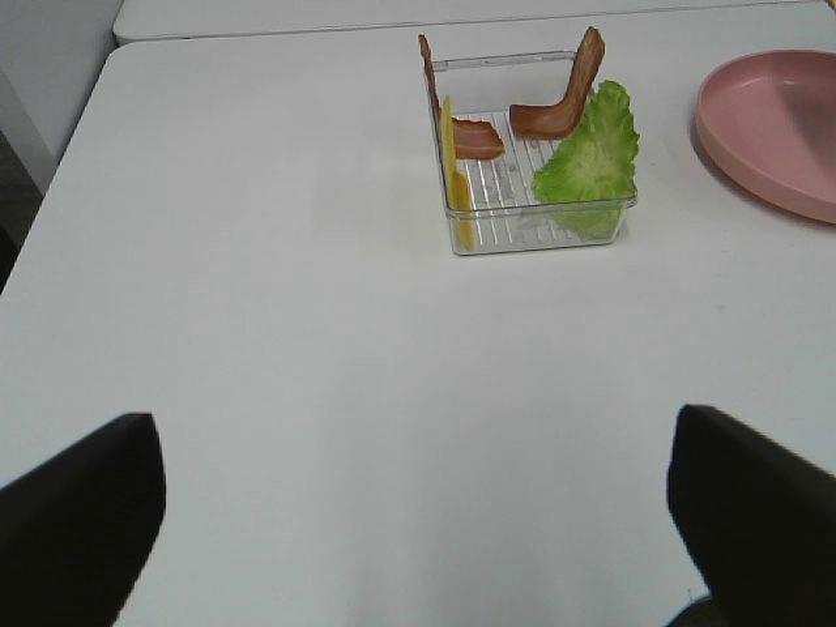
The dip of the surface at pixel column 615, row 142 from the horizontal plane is 69°.
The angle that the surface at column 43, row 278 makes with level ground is 0°.
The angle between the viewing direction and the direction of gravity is 37°.
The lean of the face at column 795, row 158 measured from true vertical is 90°.
